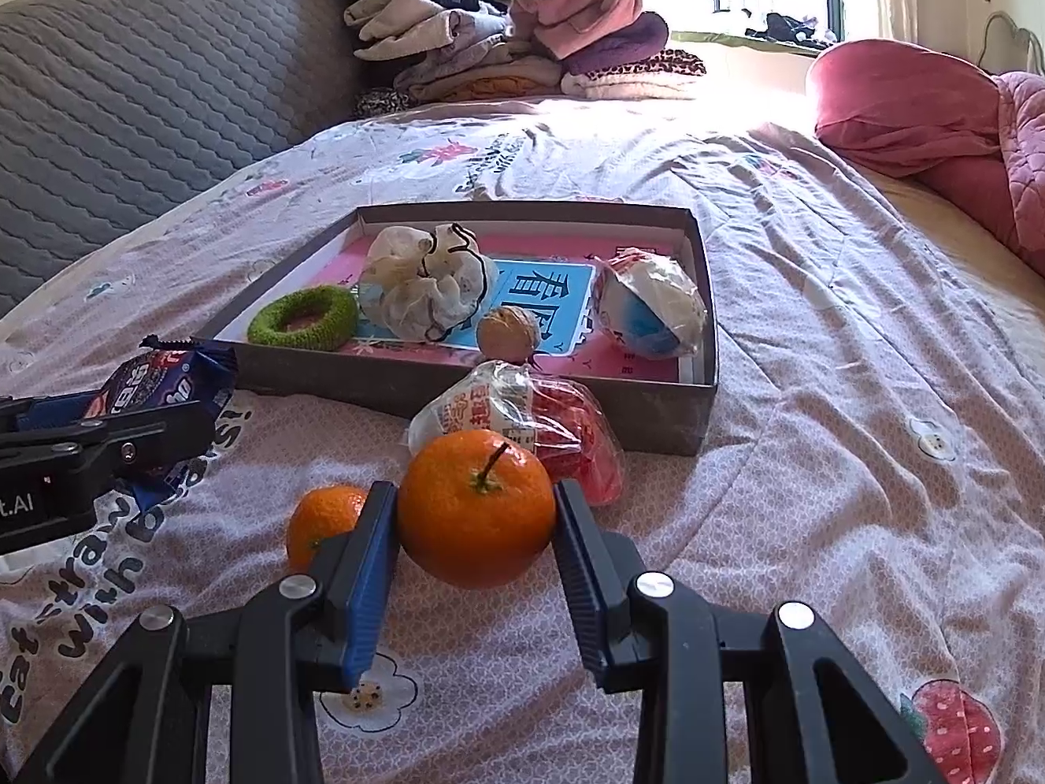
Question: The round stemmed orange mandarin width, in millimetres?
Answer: 36 mm

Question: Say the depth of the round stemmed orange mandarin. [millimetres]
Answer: I'd say 99 mm.

